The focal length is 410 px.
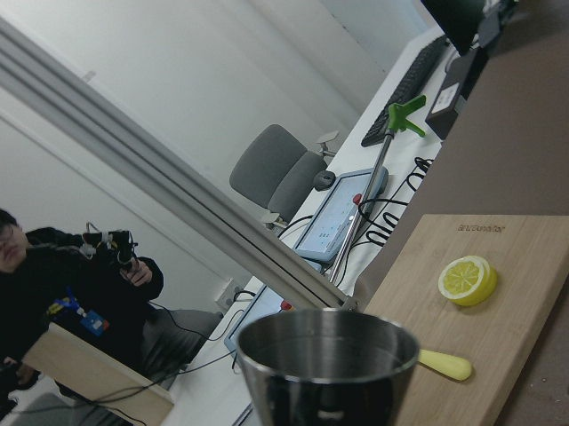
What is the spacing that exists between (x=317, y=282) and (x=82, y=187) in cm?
200.2

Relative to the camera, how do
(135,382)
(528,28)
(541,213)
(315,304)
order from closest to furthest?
(541,213)
(315,304)
(528,28)
(135,382)

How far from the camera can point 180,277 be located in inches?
97.47

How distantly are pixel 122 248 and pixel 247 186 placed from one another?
100.3cm

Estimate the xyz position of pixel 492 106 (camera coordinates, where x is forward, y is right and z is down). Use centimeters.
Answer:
(73.4, 36.8, -19.5)

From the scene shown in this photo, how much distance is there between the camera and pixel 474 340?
436mm

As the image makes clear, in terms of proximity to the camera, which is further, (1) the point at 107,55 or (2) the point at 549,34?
(1) the point at 107,55

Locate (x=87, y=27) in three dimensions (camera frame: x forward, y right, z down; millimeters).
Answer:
(2229, -1068, -1016)

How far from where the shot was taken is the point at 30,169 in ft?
7.00

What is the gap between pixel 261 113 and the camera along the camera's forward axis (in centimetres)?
266.1

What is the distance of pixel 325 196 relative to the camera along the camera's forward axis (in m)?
1.21

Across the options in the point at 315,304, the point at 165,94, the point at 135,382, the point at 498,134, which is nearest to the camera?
the point at 315,304

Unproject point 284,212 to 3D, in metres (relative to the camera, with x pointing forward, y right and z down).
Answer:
(2.039, -0.005, -0.014)

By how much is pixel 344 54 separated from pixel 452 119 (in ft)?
5.21

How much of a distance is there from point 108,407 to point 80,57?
1.89 m

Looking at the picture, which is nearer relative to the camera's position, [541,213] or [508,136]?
[541,213]

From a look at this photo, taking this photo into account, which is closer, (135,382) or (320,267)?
(320,267)

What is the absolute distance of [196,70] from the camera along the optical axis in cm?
247.6

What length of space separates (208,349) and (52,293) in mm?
451

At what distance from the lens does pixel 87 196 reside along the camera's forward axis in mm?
2250

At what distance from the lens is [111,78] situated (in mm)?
2288

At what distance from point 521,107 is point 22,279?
1.13 m

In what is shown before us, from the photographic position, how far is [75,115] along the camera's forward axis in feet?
1.58
